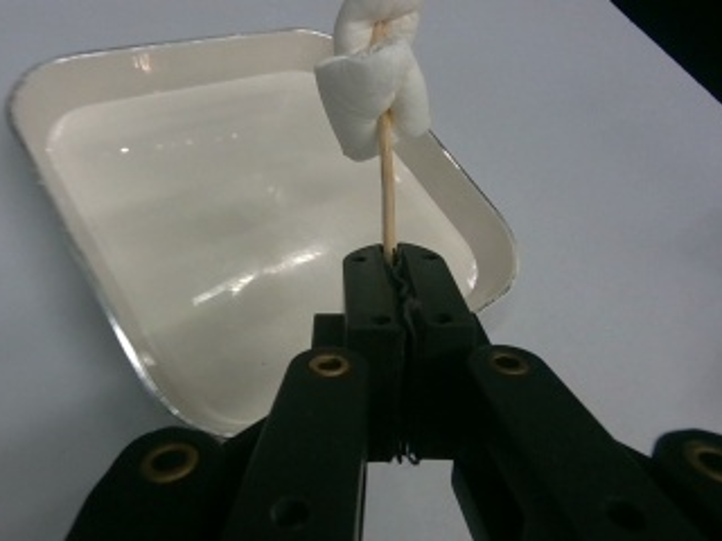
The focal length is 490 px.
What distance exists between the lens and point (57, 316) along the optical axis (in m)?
0.142

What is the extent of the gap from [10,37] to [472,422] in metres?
0.224

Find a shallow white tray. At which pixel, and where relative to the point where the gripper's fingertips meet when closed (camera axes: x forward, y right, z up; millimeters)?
(186,224), offset (58, -67, 24)

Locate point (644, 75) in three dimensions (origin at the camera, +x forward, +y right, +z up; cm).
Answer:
(37.8, 21.5, 14.9)

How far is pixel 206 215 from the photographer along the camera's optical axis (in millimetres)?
176

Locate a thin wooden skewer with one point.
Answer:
(384,185)

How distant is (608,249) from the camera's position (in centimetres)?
25.4

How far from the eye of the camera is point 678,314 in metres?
0.247

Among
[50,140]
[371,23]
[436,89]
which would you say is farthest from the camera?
[436,89]

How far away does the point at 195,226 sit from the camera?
17.2 centimetres

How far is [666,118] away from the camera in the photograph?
0.354m

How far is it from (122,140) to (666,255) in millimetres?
273

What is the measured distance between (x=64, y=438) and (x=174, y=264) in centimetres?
6.1

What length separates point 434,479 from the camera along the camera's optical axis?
0.522 ft

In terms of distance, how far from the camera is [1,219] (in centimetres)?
15.0

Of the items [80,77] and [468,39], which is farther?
[468,39]

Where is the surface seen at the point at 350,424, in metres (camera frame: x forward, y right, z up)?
(0.060, -0.001, -0.019)

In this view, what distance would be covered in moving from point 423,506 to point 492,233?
11.0cm

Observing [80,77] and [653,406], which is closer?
[80,77]
